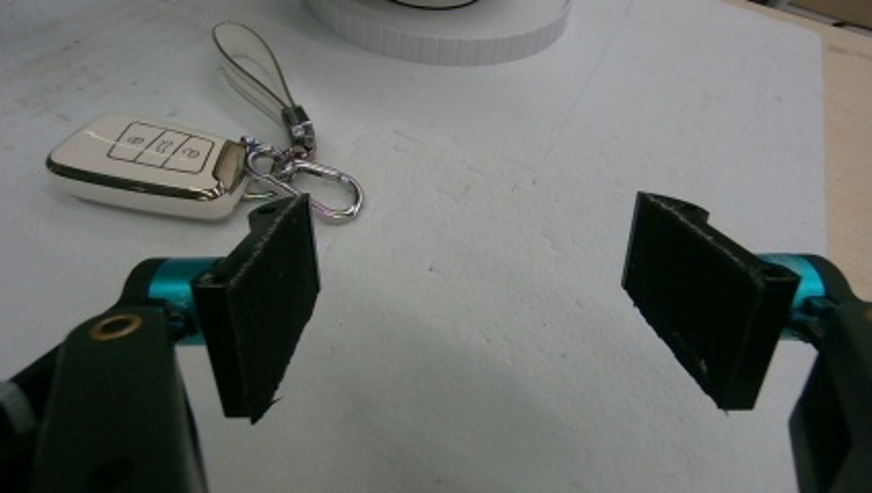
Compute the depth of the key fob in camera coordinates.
Around 15.2 cm
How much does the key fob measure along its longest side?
Around 6.4 cm
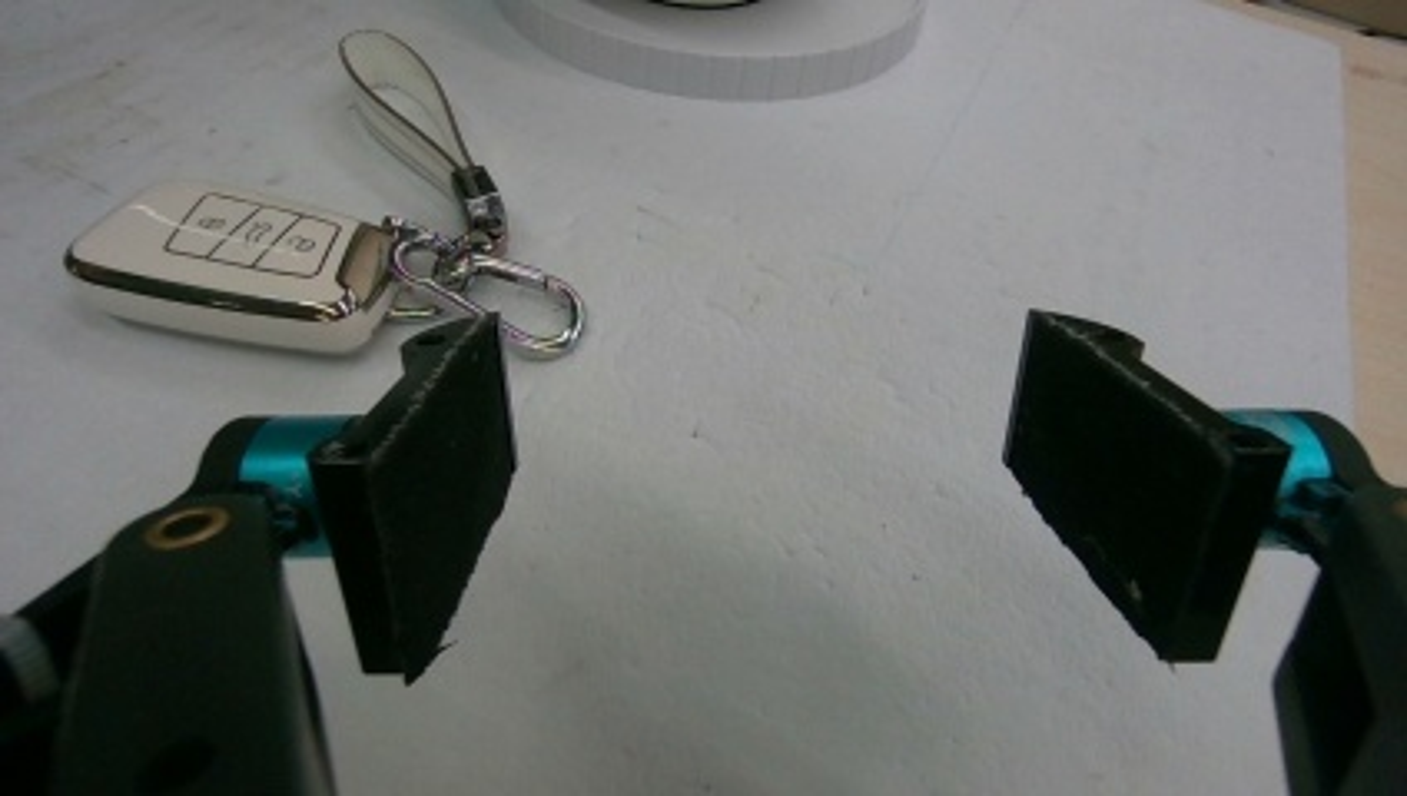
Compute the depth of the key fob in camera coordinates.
Around 15.0 cm
